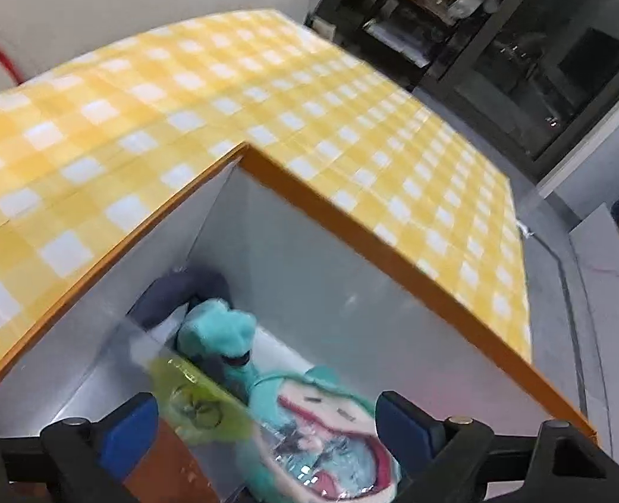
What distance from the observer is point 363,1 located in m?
2.154

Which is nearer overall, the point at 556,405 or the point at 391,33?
the point at 556,405

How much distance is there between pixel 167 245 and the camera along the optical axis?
7.83 inches

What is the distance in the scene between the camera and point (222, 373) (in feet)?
0.679

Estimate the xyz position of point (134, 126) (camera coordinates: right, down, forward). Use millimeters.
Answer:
(-147, -110, 351)

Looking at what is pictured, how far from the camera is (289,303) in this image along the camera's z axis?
0.263 metres

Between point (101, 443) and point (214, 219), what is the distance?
16.8 cm

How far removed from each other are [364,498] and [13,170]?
303mm

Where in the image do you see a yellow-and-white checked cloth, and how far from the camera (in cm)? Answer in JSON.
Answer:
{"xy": [264, 93], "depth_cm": 50.1}

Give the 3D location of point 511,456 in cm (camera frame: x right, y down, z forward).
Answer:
(4.6, 4.4, 8.4)

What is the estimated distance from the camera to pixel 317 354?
0.917 feet

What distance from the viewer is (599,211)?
2.080 meters

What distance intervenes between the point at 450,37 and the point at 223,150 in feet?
6.570

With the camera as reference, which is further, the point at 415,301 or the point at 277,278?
the point at 277,278

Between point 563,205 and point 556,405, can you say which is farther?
point 563,205

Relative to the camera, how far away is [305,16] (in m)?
1.181

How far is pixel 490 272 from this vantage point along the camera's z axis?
0.514 metres

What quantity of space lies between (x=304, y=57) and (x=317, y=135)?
222mm
